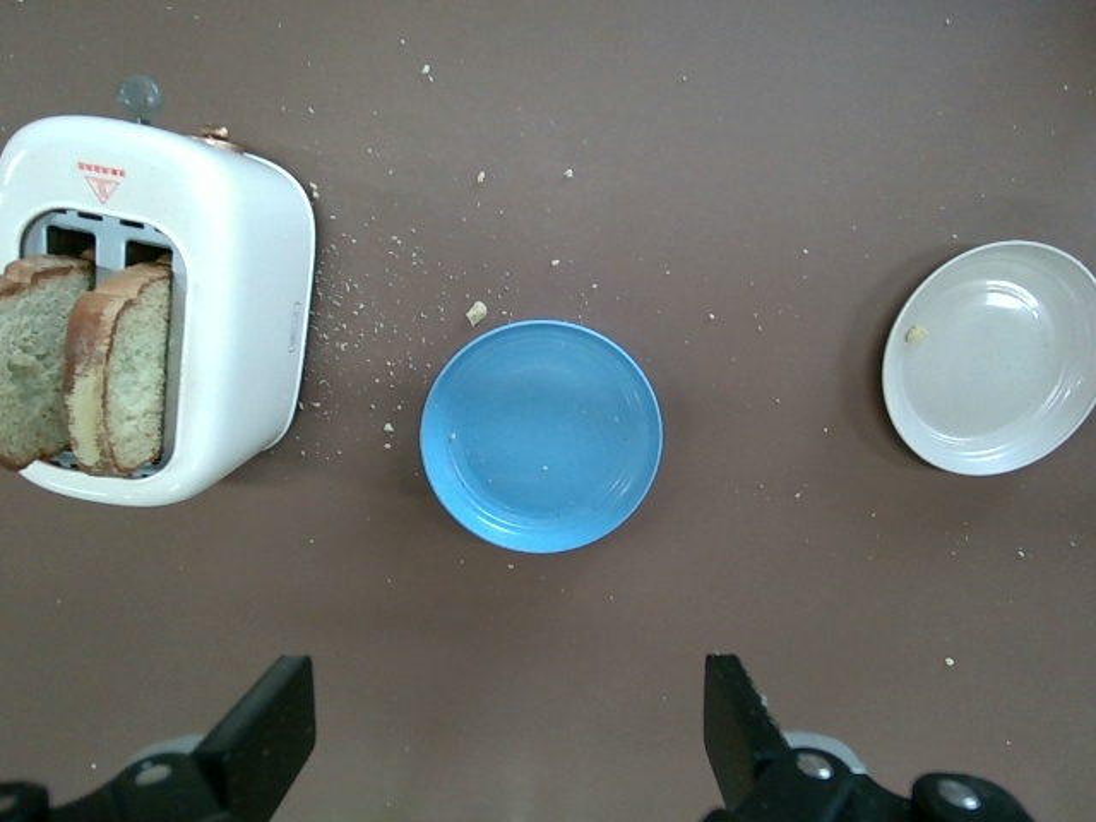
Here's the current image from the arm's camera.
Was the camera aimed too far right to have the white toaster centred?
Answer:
Yes.
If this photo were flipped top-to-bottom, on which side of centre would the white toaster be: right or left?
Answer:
Left.
